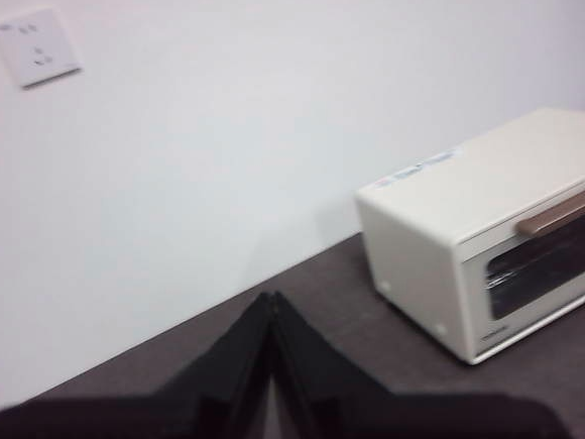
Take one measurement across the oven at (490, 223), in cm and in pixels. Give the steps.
True span: about 25.9 cm
Edges: (457, 148), (537, 329)
Span in pixels = sqrt((537 - 457)^2 + (329 - 148)^2) = 198 px
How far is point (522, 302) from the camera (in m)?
0.55
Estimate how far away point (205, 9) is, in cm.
68.9
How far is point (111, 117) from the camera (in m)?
0.68
